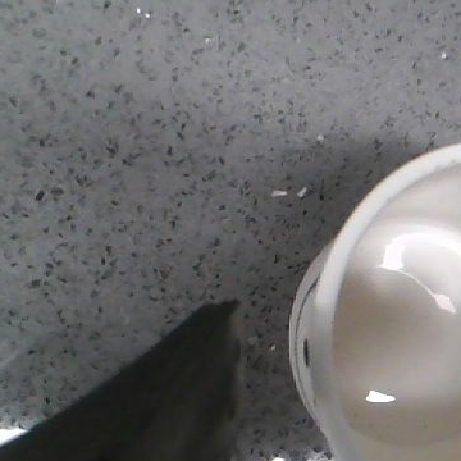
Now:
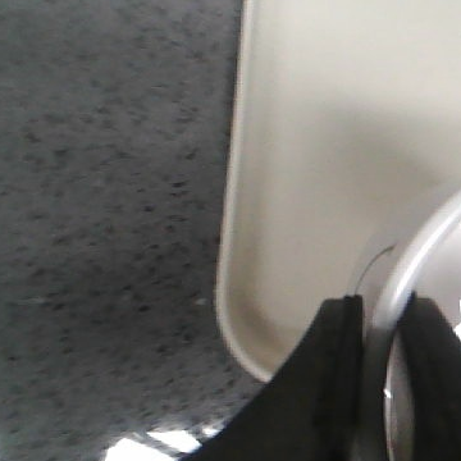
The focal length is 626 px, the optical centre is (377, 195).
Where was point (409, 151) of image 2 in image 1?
out of view
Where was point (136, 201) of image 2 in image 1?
out of view
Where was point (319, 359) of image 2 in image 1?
on the gripper
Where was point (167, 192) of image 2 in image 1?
out of view
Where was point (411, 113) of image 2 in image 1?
out of view
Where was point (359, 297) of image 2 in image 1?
on the gripper
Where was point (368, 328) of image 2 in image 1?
on the gripper
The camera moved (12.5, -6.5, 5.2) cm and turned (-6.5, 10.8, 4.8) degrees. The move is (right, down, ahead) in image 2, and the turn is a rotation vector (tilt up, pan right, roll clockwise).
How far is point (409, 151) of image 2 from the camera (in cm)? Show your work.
Same point in image 1: out of view, so can't triangulate
Depth ~ 25.4 cm
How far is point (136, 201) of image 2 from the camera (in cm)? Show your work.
Same point in image 1: out of view, so can't triangulate
Depth ~ 21.1 cm
